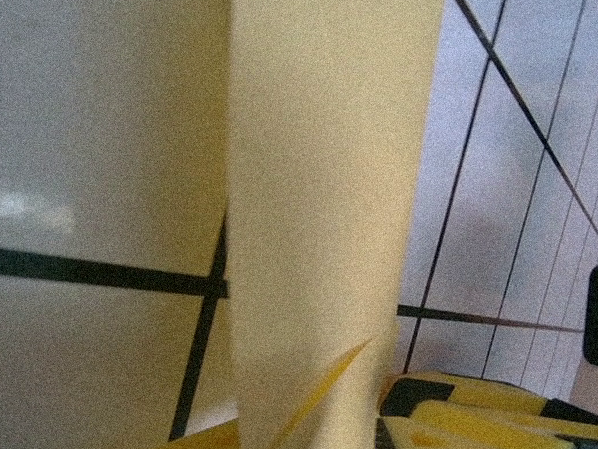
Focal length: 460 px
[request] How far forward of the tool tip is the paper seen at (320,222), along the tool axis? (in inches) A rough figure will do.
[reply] 1
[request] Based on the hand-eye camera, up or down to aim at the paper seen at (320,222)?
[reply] up
